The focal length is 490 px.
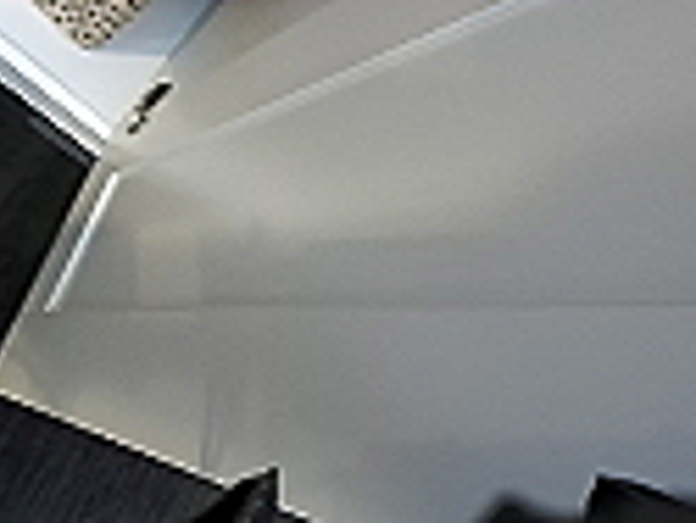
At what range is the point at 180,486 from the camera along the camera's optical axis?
862mm

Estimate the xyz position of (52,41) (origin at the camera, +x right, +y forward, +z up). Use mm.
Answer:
(-419, 696, 313)

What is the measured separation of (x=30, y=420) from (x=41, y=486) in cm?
10.0

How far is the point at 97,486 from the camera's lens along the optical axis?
763mm

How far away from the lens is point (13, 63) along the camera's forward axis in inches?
26.36

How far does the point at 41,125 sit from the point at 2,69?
3.50 inches

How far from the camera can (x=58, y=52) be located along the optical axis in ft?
2.297

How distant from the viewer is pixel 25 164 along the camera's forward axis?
0.720 metres

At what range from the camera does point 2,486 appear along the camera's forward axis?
0.675m

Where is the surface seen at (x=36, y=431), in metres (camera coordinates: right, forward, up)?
(-0.454, 0.709, -0.248)

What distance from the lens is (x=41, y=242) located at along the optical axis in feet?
2.405

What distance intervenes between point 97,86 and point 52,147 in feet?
0.383

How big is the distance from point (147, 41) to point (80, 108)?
5.77 inches

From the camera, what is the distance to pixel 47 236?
74.7 cm

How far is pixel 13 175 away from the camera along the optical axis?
70.8 cm

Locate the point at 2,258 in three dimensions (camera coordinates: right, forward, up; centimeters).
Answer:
(-48.9, 69.3, 0.4)
